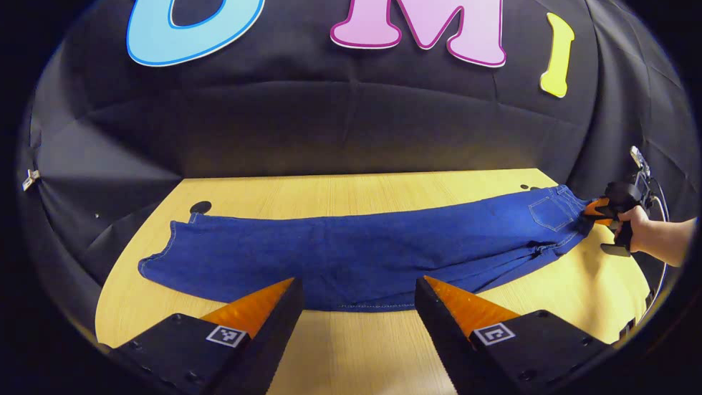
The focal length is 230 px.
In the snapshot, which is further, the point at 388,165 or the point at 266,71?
the point at 388,165

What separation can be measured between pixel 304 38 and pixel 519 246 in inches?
21.59

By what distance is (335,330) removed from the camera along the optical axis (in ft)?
0.80

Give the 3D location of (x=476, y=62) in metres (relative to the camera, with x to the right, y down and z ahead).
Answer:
(0.238, -0.286, 0.313)

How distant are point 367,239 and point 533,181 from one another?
571 mm

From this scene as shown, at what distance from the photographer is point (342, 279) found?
1.013ft

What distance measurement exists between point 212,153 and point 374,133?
0.38 m

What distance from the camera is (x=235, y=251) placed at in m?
0.34

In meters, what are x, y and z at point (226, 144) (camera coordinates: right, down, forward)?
(-0.274, -0.126, 0.438)

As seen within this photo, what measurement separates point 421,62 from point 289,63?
0.23 metres

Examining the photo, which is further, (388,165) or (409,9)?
(388,165)

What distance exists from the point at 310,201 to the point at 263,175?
0.496ft

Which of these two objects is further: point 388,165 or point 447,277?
point 388,165

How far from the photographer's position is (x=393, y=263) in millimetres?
331

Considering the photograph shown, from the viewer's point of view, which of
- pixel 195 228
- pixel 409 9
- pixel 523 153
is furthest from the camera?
pixel 523 153

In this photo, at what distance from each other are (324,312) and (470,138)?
0.51 meters

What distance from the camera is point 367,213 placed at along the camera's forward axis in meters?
0.46

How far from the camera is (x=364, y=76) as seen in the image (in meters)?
0.34

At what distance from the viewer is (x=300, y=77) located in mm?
331

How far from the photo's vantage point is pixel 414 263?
0.33m

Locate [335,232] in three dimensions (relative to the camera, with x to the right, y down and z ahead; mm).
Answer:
(-27, 69, 393)

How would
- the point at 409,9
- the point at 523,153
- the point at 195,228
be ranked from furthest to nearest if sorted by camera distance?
the point at 523,153 → the point at 195,228 → the point at 409,9

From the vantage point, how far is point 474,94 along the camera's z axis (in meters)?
0.38
